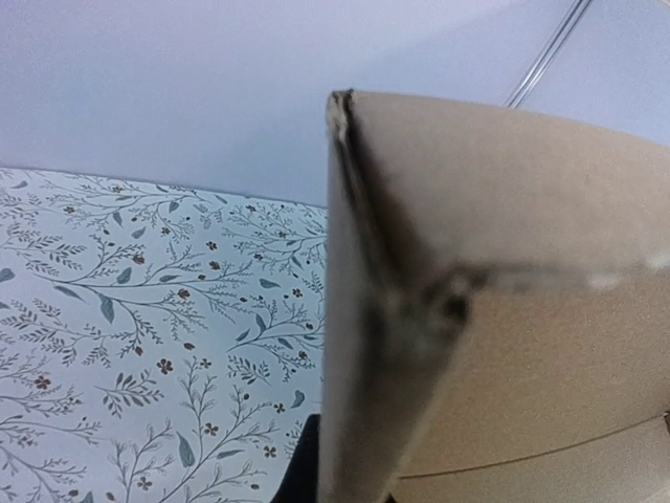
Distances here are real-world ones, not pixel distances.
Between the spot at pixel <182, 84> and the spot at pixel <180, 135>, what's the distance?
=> 8.5cm
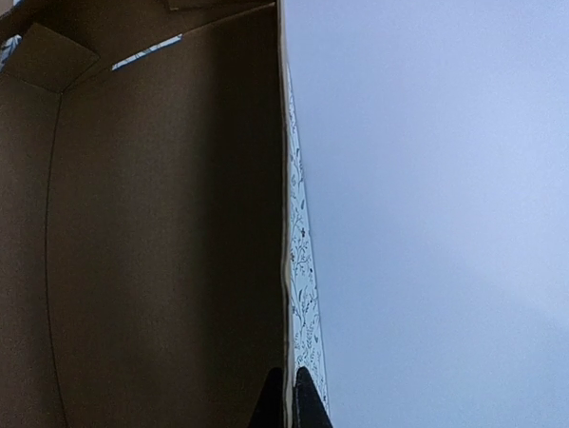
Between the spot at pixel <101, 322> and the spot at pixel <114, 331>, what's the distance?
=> 1.2cm
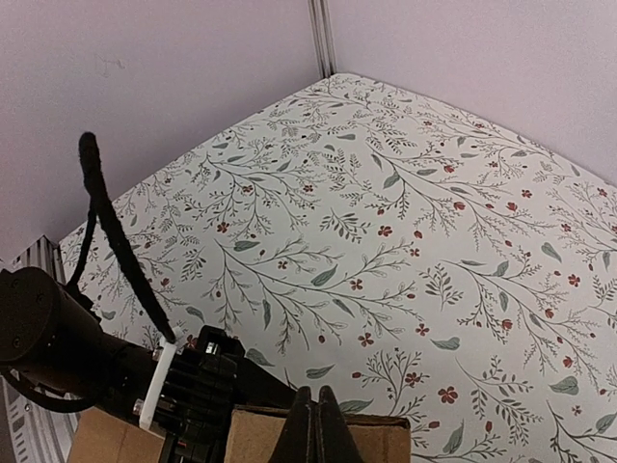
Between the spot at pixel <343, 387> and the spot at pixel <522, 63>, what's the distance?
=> 51.2cm
